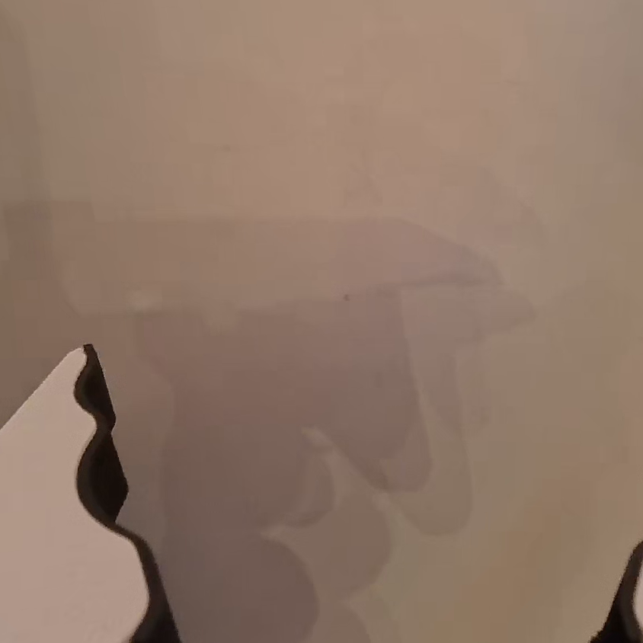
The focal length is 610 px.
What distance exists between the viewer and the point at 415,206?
0.19m

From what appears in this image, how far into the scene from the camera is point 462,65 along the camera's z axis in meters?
0.21

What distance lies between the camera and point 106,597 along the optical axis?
0.07m

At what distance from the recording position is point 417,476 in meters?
0.17

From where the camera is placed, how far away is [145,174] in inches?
7.55

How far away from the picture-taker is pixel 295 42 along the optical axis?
8.11 inches

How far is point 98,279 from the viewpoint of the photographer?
18.3 cm

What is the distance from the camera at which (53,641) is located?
0.07 meters
